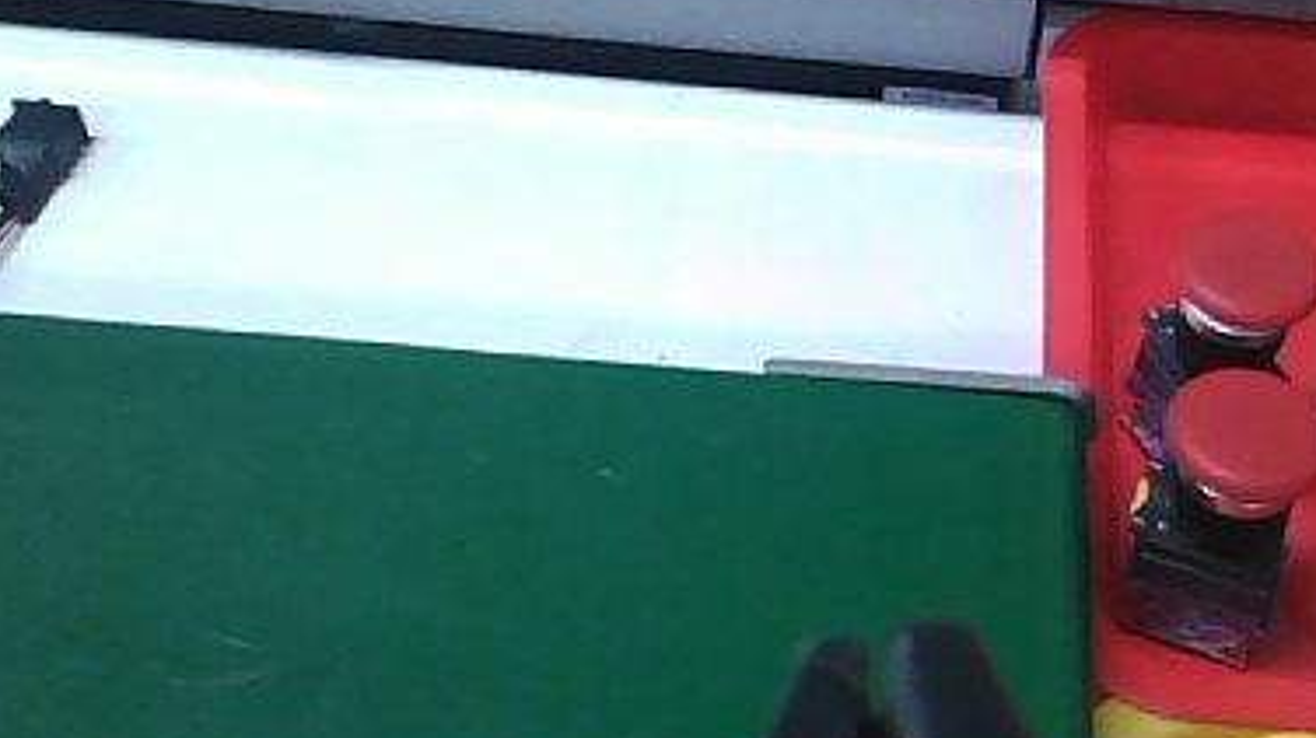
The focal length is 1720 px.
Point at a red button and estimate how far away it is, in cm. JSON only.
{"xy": [1247, 442], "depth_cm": 39.0}
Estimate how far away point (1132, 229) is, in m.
0.537
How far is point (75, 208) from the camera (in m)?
0.523
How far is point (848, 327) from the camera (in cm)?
50.8
